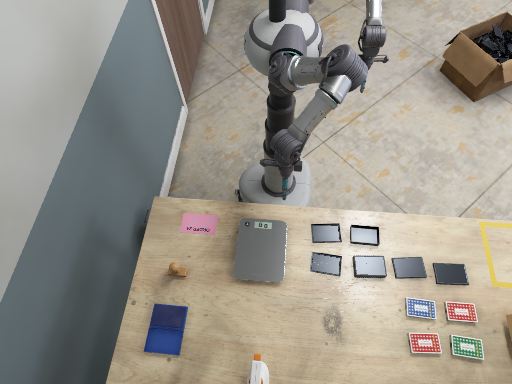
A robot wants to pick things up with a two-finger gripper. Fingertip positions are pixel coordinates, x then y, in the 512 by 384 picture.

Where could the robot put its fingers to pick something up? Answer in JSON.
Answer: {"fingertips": [[465, 332], [468, 362]]}

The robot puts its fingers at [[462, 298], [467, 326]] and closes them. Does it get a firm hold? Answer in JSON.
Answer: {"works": true}

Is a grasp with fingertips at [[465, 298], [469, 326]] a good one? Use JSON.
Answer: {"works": true}

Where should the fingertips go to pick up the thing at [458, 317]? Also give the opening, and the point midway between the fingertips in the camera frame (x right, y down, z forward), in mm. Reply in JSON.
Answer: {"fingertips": [[457, 299], [460, 325]], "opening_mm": 77, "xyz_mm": [627, 371, 1116]}

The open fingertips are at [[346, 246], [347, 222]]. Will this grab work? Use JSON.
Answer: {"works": false, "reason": "misses"}

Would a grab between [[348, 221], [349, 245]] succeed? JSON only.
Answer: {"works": false, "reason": "slips"}

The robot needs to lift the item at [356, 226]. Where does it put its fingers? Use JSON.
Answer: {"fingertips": [[364, 222], [365, 247]]}

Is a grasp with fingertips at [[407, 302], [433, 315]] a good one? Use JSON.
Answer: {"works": false, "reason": "too_narrow"}

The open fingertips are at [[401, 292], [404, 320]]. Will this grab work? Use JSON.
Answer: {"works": false, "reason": "slips"}

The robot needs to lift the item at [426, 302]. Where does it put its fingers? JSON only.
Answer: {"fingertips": [[419, 295], [421, 322]]}

